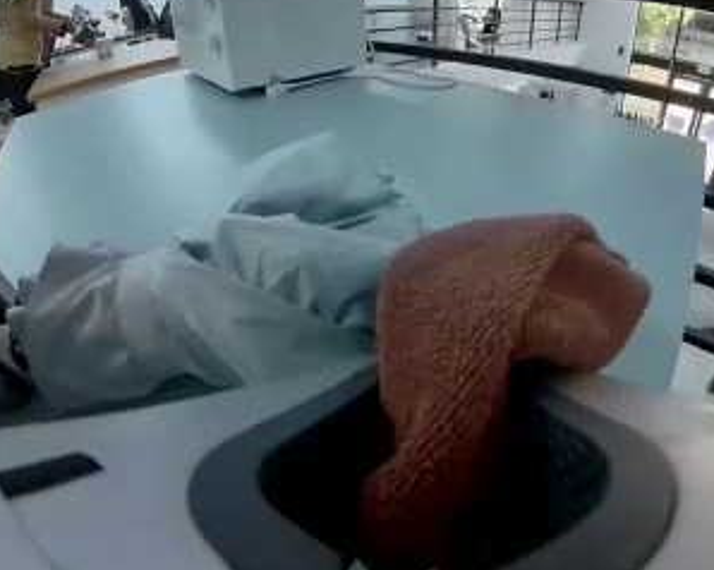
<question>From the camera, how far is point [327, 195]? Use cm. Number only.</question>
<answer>16.7</answer>
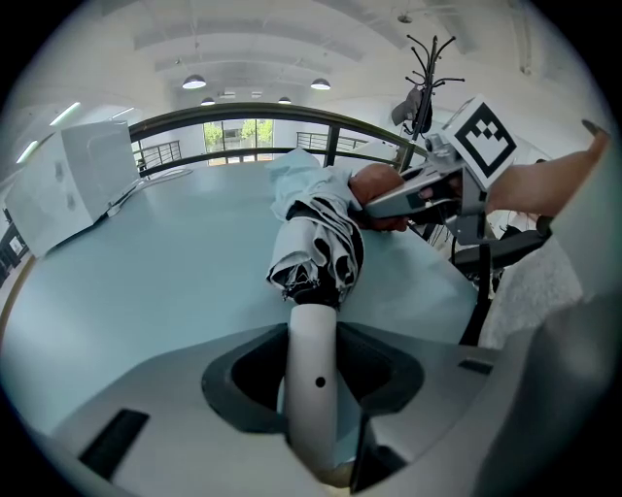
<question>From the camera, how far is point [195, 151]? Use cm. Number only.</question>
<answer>430.0</answer>
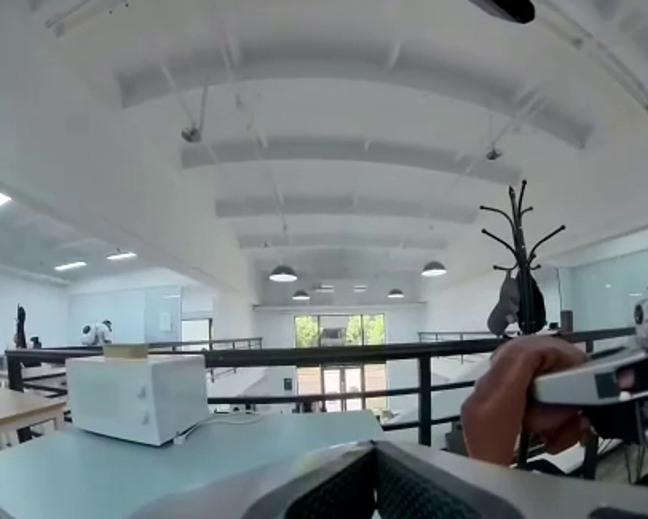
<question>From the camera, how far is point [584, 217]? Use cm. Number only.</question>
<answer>315.3</answer>
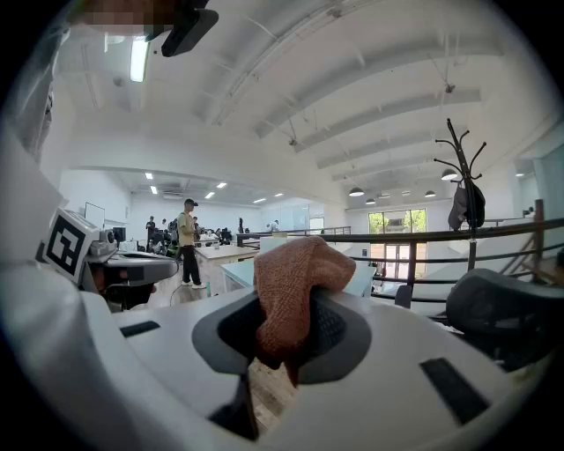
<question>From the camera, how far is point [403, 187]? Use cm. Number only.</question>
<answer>491.9</answer>
